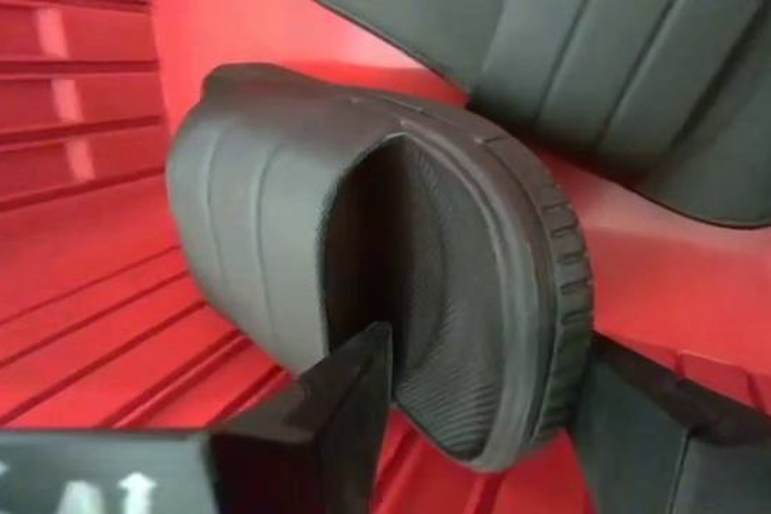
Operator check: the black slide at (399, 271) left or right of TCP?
left
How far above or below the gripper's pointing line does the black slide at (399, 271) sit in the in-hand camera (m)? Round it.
up by 0.01 m
